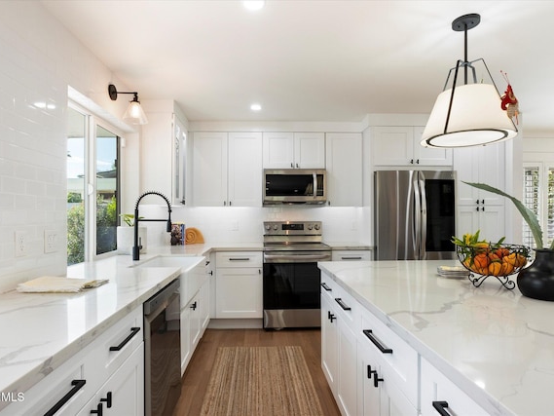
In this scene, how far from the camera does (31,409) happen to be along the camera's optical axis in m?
0.73

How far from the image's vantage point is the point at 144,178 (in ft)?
10.3

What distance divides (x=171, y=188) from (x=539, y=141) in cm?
505

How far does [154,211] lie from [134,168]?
497 millimetres

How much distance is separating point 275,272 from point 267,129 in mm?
1700

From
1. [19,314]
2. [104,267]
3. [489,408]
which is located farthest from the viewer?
[104,267]

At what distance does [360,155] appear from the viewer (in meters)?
3.98

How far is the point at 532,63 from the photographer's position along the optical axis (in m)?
2.52

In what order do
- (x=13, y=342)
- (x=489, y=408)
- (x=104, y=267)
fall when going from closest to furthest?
(x=489, y=408) < (x=13, y=342) < (x=104, y=267)

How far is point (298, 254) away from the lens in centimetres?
354

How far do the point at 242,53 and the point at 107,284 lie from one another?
1.73m

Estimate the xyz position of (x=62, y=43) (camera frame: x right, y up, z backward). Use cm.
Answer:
(-126, 96, -185)

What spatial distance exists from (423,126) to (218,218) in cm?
269

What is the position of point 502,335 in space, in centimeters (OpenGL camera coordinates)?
(63, -36, -93)

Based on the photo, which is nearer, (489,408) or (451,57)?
(489,408)

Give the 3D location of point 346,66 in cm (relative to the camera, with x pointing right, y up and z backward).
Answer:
(53, 109, -252)

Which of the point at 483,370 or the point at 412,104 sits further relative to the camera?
the point at 412,104

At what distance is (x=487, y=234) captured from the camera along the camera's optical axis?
12.5ft

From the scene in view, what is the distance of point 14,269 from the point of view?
4.73 ft

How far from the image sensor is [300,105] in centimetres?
339

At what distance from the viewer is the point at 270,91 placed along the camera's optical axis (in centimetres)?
298

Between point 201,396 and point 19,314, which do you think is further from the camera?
point 201,396

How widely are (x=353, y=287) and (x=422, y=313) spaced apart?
1.44 feet
